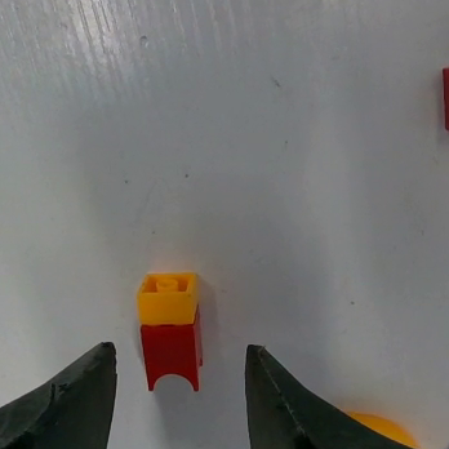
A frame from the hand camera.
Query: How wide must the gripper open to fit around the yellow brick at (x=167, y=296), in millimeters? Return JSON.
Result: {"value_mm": 17}
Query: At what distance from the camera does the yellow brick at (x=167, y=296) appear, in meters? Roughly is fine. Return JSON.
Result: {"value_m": 0.15}
